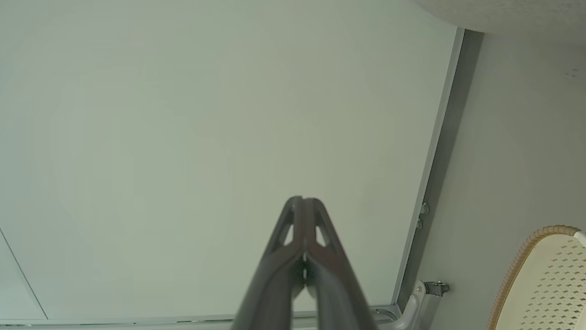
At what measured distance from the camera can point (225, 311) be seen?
998mm

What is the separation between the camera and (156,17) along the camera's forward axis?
2.111ft

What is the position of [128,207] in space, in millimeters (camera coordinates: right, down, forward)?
(-440, 116, 815)

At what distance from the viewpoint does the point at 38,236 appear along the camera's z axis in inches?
33.04

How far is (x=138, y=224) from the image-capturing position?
83.9 centimetres

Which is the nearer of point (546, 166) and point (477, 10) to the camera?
point (477, 10)

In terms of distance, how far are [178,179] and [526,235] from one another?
0.785 m

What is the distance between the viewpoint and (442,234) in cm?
87.1

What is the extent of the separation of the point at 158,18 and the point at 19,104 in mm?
386

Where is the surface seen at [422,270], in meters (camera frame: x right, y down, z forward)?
(0.424, 0.348, 0.988)

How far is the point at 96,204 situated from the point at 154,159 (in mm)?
219

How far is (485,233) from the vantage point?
694 mm

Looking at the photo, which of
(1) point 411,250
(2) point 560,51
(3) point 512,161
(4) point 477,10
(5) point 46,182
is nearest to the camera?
(4) point 477,10

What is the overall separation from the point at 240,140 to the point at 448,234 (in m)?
0.621

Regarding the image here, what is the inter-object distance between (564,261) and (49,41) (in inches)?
39.04

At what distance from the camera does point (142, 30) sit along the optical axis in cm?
65.2

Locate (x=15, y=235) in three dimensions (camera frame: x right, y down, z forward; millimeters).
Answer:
(-781, 198, 831)

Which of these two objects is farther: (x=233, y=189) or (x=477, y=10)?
(x=233, y=189)

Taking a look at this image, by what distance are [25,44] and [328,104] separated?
0.667 metres

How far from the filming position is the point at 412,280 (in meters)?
1.021

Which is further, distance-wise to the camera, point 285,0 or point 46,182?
point 46,182

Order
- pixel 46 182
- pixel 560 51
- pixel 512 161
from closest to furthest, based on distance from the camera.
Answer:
pixel 560 51, pixel 512 161, pixel 46 182

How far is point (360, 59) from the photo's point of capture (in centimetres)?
70.2
